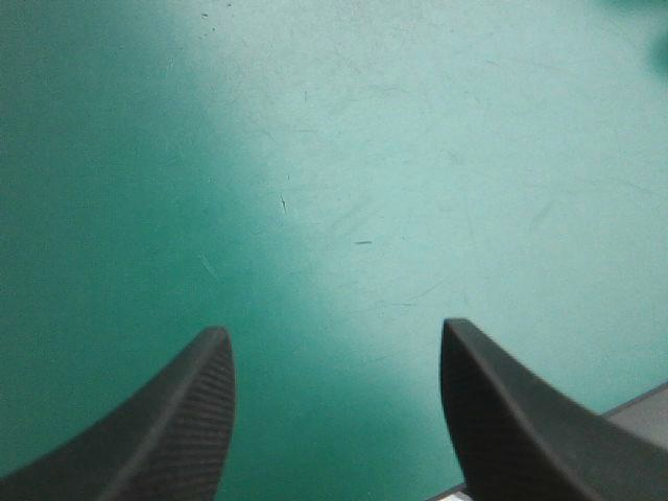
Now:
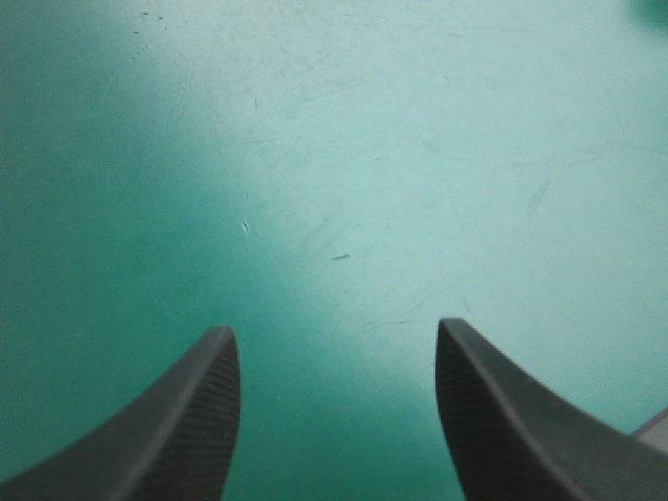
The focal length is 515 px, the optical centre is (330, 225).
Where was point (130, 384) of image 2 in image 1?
[168, 324]
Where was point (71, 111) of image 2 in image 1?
[139, 78]
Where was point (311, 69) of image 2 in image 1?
[359, 73]
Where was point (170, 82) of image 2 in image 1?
[231, 66]
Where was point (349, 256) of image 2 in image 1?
[370, 242]
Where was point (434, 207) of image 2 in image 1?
[450, 211]
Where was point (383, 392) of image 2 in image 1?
[384, 362]
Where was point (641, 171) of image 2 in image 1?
[633, 206]
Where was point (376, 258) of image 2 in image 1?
[393, 247]
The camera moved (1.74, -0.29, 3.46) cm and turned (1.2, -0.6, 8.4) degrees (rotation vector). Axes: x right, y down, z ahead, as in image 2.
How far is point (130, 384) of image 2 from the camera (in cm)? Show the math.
In image 1: (168, 324)
Lens distortion: small
Corrected for the turn = (168, 324) rotated by (-1.2, 0.6, -8.4) degrees = (190, 357)
Disparity in x = 190 - 130 = 60 px
Pixels from centre = 190 - 330 = -140 px
Depth = (focal length * move right - pixels from centre * move ahead) / disparity = (515 * 1.74 - (-140) * 3.46) / 60 = (896.1 - (-484.4)) / 60 = 1380.5 / 60 = 23.0 cm
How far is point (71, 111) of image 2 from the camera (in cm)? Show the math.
In image 1: (139, 78)
Lens distortion: small
Corrected for the turn = (139, 78) rotated by (-1.2, 0.6, -8.4) degrees = (128, 119)
Disparity in x = 128 - 71 = 57 px
Pixels from centre = 128 - 330 = -202 px
Depth = (focal length * move right - pixels from centre * move ahead) / disparity = (515 * 1.74 - (-202) * 3.46) / 57 = (896.1 - (-698.92)) / 57 = 1595.02 / 57 = 28.0 cm
